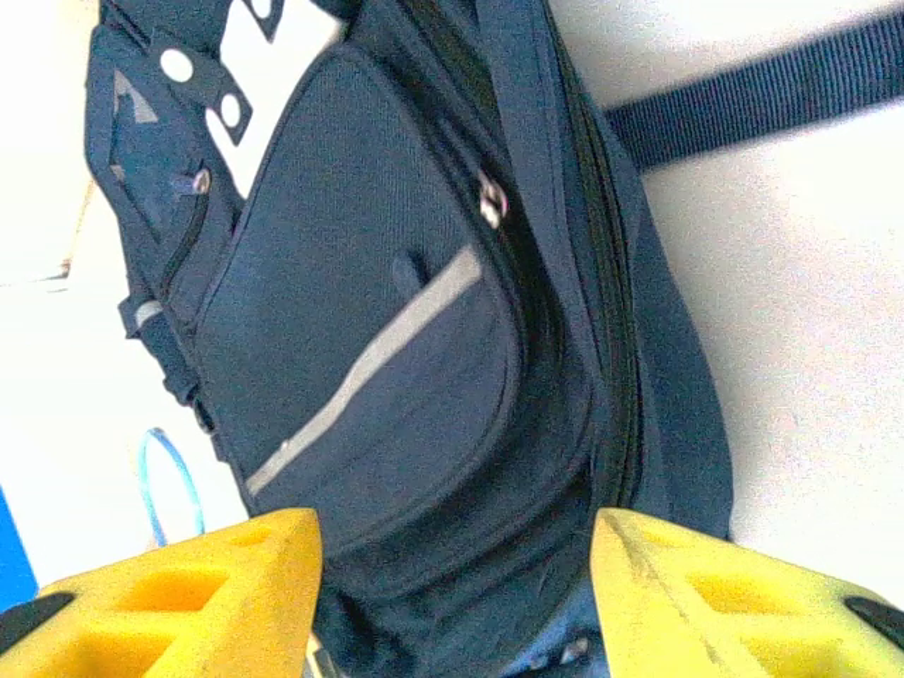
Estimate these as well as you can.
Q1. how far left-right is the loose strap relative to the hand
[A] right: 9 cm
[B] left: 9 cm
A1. [A]

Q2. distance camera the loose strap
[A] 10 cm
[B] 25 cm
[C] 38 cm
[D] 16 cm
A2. [D]

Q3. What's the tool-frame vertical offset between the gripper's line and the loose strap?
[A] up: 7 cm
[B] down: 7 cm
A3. [A]

